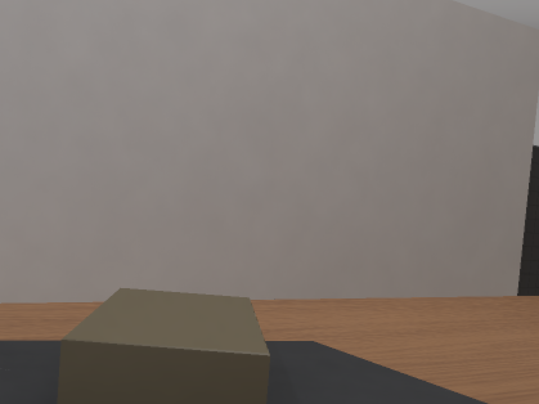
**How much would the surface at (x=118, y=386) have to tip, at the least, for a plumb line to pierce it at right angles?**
approx. 90 degrees

